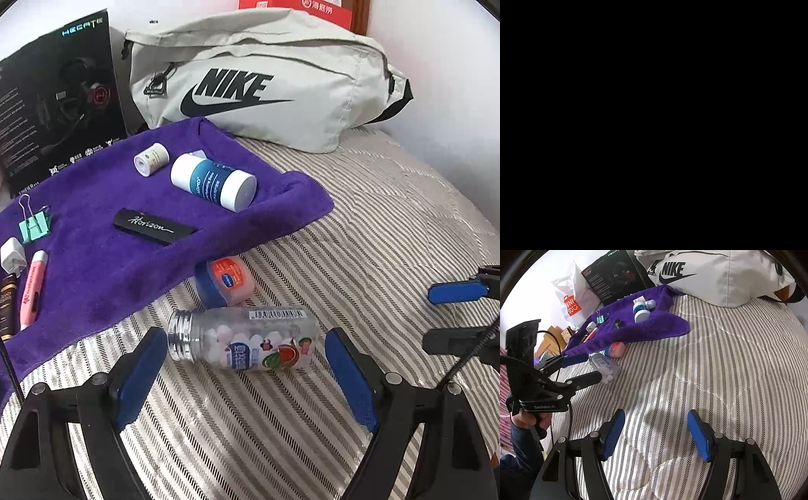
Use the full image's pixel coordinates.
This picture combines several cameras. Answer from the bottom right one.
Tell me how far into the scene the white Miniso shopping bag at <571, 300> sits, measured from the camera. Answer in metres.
0.301 meters
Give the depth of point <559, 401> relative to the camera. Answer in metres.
0.094 meters
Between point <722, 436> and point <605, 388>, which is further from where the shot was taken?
point <605, 388>
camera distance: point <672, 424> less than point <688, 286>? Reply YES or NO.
YES
